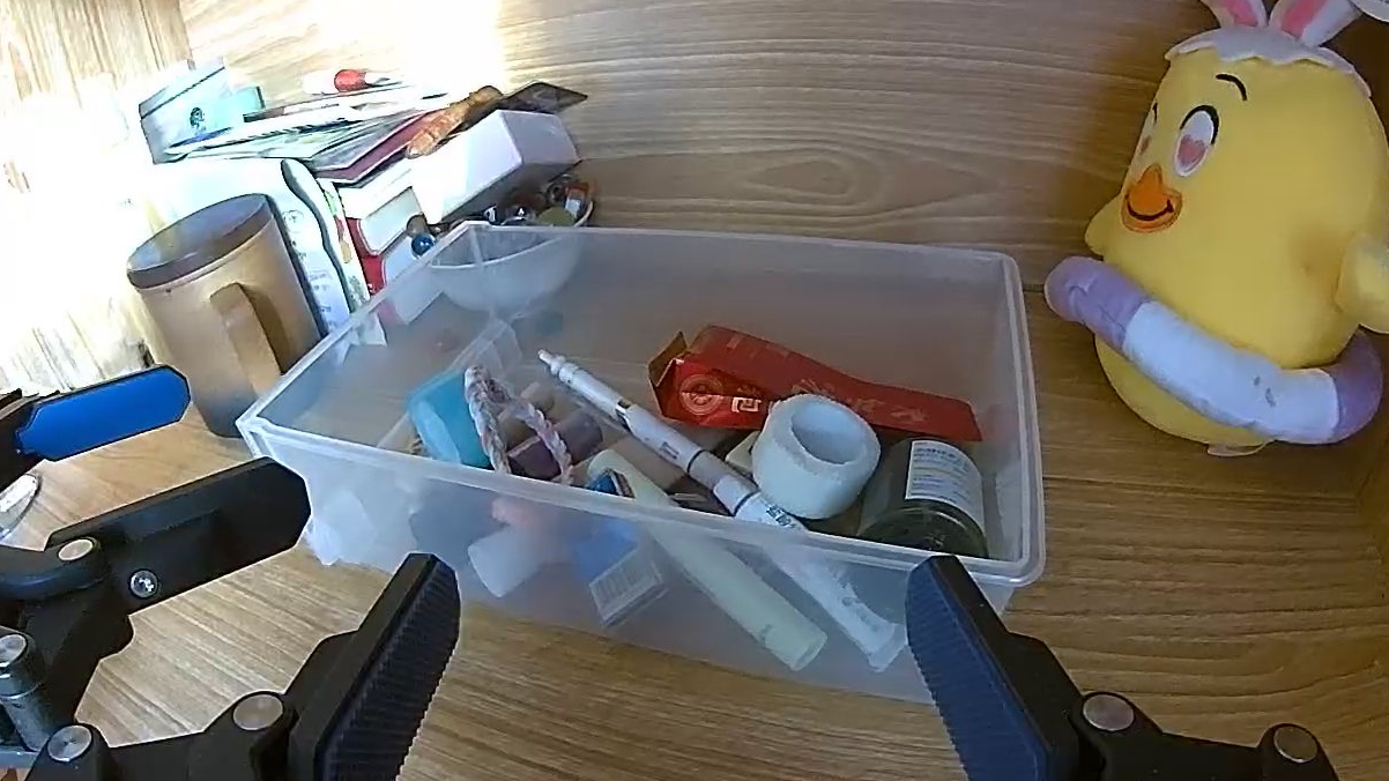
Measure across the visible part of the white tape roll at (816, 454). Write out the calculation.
Real size ~ 3.7 cm
Edge pixels: (761, 431), (864, 482)
Apparent size = sqrt((864 - 761)**2 + (482 - 431)**2) = 115 px
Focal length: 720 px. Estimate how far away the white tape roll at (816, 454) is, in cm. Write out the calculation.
Distance = focal length * real size / apparent size = 720 * 3.7 / 115 = 23.2 cm
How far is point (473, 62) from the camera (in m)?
0.402
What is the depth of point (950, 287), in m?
0.271
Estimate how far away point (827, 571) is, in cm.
16.4
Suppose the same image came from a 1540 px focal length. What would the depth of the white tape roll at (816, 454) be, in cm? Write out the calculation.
Distance = focal length * real size / apparent size = 1540 * 3.7 / 115 = 49.5 cm
